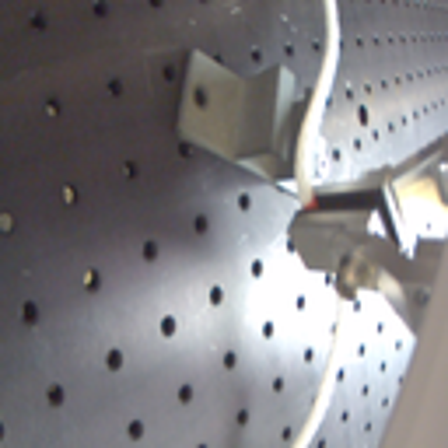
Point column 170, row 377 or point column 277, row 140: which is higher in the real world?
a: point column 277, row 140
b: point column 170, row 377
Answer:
a
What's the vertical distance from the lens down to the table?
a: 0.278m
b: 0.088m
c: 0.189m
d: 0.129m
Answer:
d
